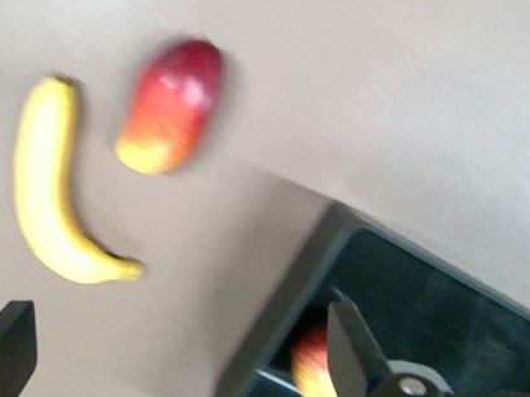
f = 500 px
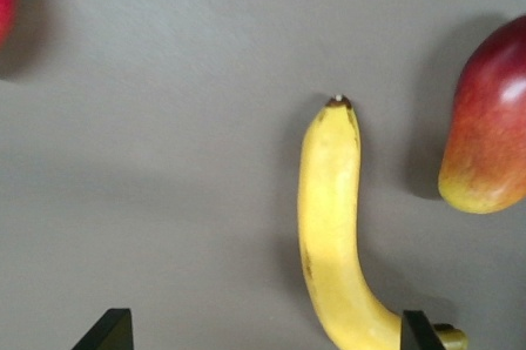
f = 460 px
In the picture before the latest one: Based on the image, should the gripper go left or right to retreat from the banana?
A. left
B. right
B
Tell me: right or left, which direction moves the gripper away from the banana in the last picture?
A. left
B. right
A
